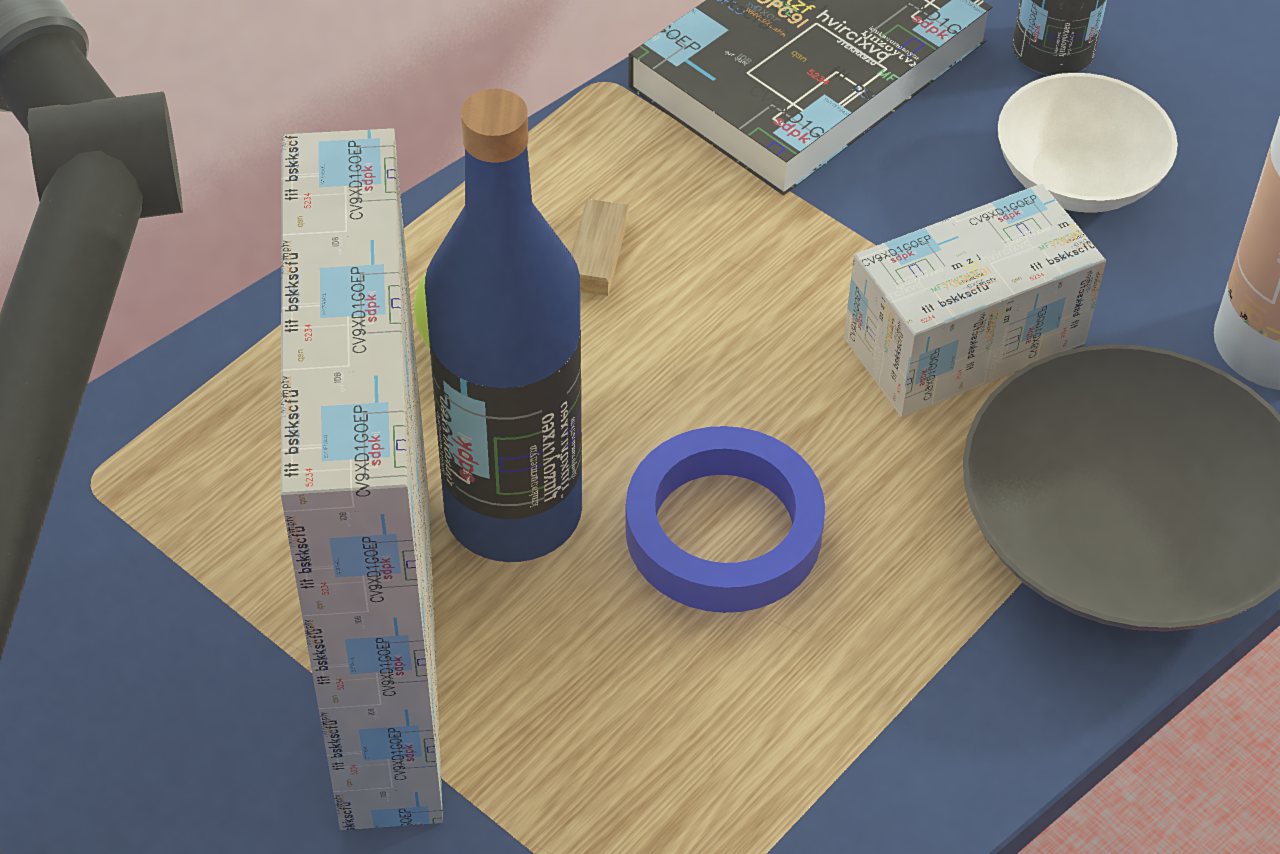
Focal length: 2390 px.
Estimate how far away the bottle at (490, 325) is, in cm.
116.4
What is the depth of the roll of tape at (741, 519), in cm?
127.4
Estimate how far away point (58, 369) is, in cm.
104.1
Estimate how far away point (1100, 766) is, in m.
1.228
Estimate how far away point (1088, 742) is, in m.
1.229
